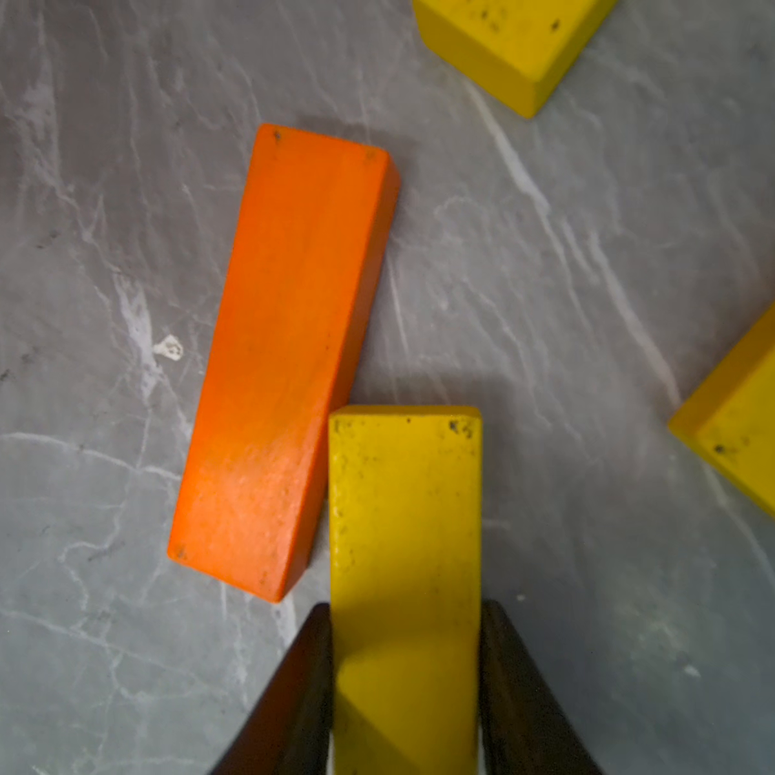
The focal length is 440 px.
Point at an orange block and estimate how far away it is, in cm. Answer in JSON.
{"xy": [323, 184], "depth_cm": 8.8}
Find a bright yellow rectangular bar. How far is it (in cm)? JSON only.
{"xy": [404, 453], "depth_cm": 8.4}
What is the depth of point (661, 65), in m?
0.086
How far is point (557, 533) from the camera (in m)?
0.094
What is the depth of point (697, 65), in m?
0.085
